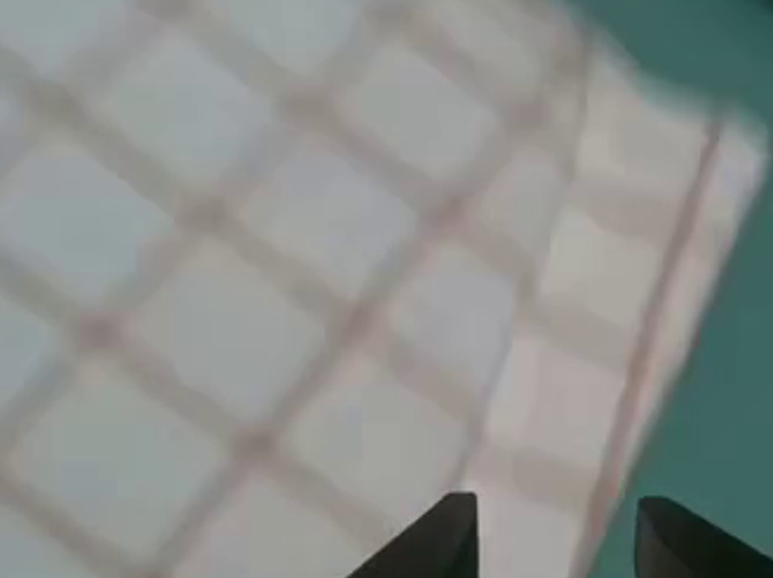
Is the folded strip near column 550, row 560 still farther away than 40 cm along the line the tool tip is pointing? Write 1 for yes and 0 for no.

0

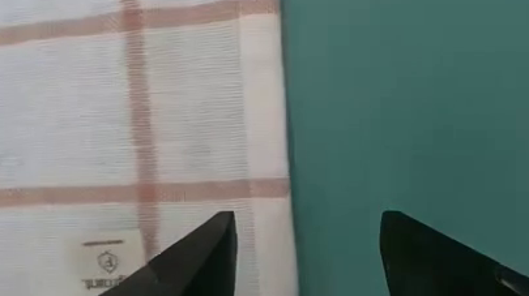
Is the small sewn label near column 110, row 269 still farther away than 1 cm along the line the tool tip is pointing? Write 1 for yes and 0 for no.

1

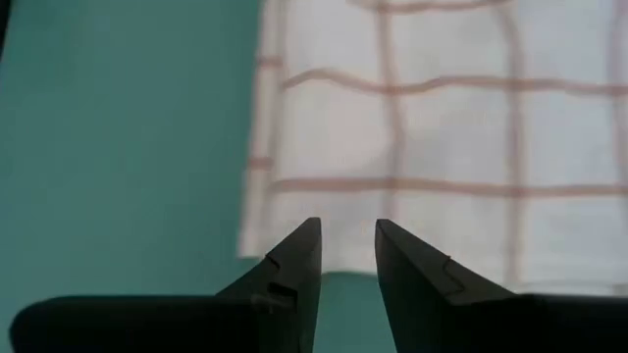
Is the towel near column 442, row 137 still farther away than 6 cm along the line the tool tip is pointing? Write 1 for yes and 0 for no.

1

